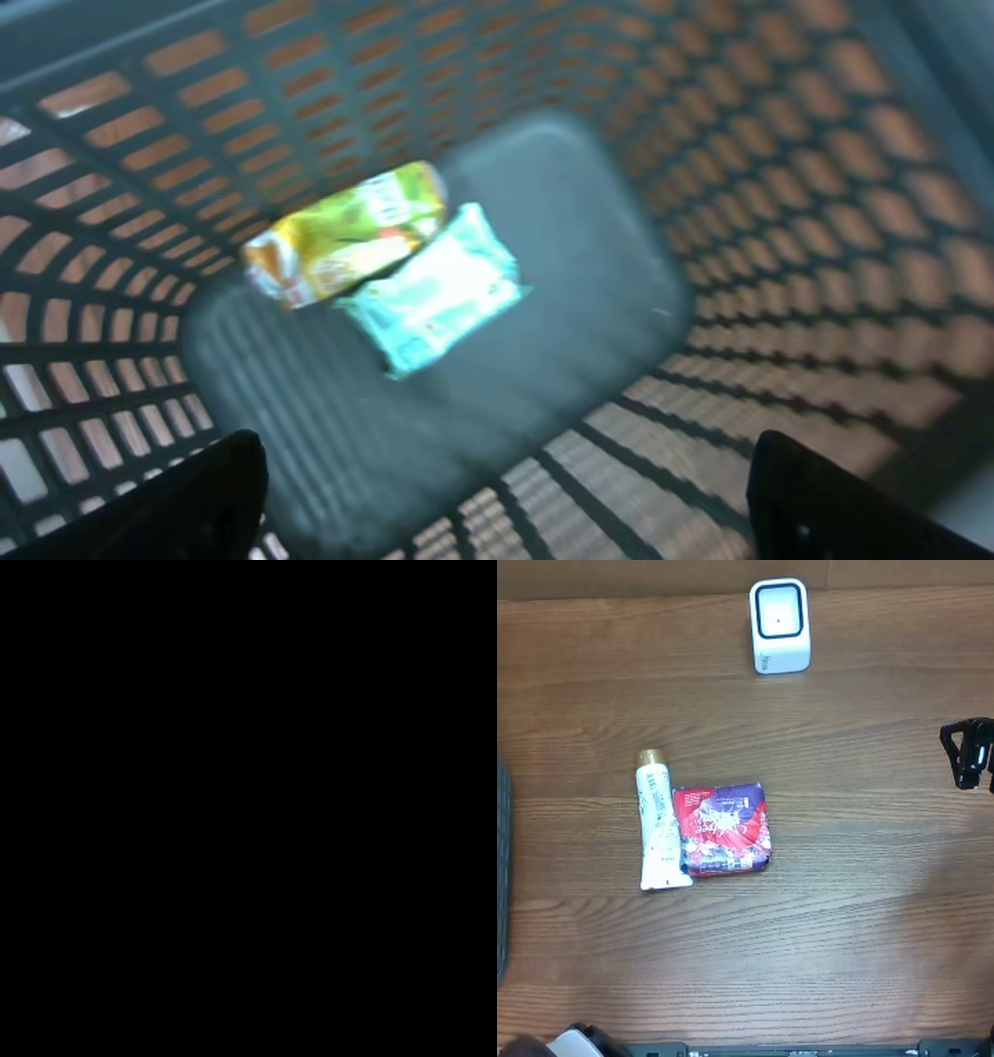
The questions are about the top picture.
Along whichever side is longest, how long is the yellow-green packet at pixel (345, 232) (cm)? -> 13.7cm
